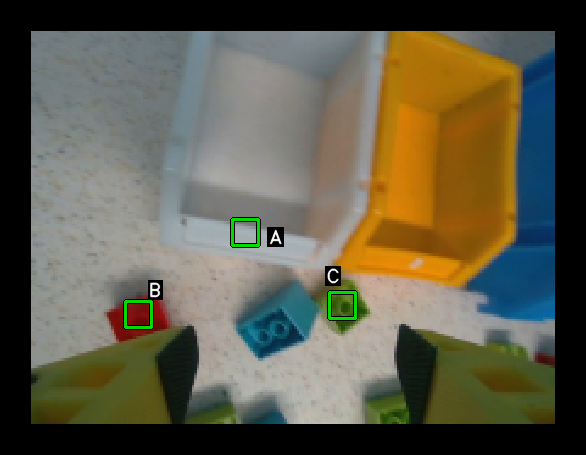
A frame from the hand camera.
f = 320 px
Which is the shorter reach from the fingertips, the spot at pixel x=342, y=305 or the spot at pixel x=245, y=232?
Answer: The spot at pixel x=245, y=232.
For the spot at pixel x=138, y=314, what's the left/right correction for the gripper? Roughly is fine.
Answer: 103 mm to the left.
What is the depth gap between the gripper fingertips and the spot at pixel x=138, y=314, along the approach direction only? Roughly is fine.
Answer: 88 mm.
